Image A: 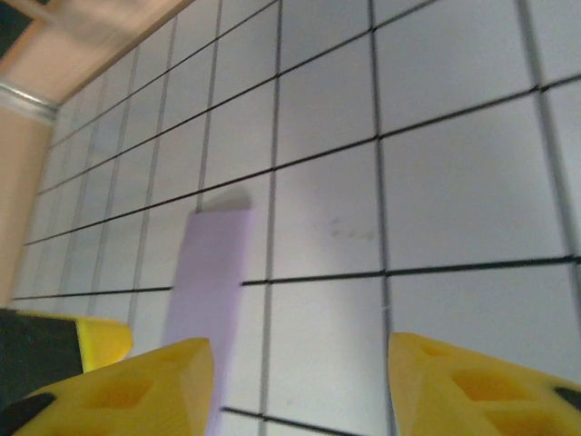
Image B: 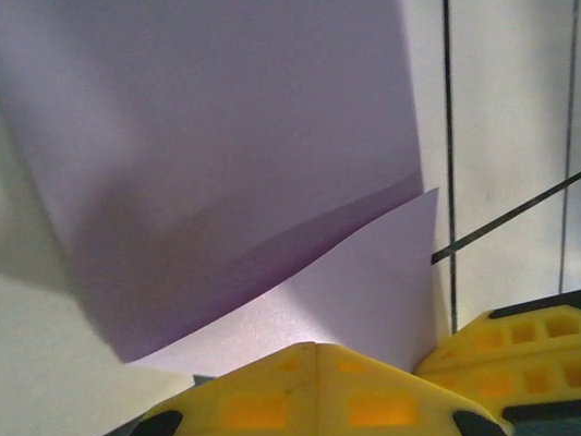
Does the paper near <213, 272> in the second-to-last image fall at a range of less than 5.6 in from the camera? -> no
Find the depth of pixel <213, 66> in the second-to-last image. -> The camera is 16.7 in from pixel <213, 66> in the second-to-last image.
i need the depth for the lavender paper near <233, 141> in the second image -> Somewhere near 3.7 in.
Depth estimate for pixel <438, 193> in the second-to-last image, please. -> Approximately 9.0 in.
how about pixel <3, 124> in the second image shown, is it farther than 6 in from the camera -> no
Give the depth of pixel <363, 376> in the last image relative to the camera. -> Depth: 3.0 in.
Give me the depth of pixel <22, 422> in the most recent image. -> Depth: 3.1 in.
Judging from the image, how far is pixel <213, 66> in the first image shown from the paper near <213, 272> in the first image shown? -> Estimated: 9.8 in.
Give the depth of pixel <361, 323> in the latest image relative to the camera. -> I'd say 5.2 in.
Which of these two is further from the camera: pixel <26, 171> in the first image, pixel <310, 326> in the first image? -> My answer is pixel <26, 171> in the first image.
